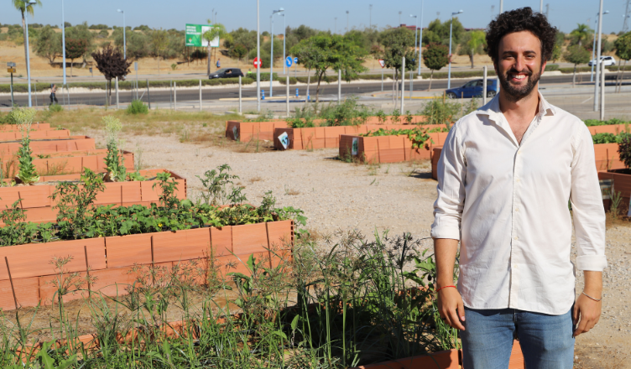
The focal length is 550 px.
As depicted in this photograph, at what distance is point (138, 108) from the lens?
2419cm

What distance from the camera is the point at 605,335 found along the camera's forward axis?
3756 millimetres

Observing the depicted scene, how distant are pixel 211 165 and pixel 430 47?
36.3 metres

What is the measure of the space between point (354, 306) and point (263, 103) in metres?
32.7

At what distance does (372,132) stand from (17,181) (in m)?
7.53

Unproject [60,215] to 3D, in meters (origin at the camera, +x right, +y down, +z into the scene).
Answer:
(-2.14, 0.26, 4.59)

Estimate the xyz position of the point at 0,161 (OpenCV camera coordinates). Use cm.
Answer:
(-439, -32, 761)

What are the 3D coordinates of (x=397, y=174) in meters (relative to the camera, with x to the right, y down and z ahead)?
(1.54, -0.20, 10.30)

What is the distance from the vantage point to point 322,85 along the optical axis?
177 ft

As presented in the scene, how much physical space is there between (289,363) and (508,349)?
3.76 feet

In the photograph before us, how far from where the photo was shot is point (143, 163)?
1182 centimetres

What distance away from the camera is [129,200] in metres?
6.40

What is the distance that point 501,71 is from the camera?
6.66ft

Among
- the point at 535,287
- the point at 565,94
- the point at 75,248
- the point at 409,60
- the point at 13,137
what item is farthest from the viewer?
the point at 565,94

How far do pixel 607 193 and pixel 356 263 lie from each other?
5.38 metres

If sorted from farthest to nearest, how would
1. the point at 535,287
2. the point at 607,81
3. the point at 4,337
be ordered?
the point at 607,81, the point at 4,337, the point at 535,287

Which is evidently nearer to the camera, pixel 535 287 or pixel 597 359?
pixel 535 287

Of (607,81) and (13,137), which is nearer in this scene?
(13,137)

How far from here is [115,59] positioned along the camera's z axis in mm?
33500

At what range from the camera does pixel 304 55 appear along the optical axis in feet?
89.5

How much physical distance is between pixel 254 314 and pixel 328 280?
49cm

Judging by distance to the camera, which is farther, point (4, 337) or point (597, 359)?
point (597, 359)

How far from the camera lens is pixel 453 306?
2.00 meters
